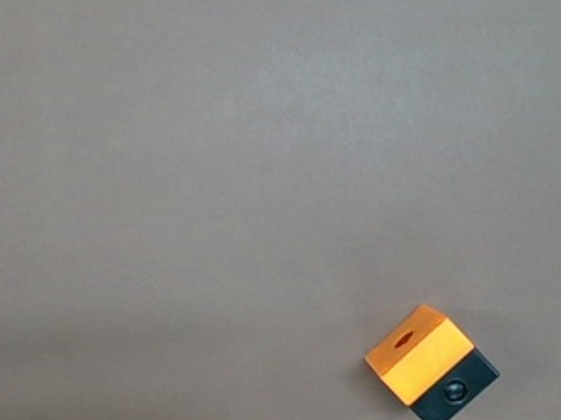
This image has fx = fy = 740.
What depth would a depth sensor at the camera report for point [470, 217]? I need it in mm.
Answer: 662
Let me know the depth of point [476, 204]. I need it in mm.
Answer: 662
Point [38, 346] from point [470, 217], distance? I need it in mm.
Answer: 398
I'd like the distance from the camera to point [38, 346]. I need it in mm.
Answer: 638
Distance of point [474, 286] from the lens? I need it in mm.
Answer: 665
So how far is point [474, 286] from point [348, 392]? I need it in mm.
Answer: 144
